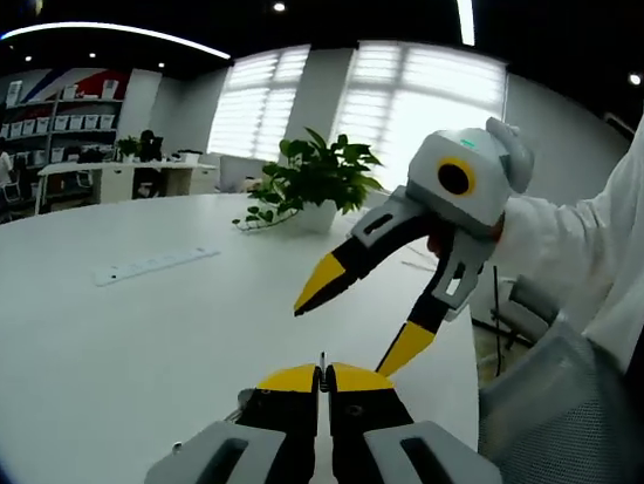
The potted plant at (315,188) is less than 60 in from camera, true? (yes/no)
yes

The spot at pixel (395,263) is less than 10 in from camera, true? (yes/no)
no

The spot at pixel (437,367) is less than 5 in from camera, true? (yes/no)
no

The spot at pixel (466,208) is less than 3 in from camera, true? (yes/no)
no

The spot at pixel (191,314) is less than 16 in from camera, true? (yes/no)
yes

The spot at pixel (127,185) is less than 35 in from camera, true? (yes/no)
no

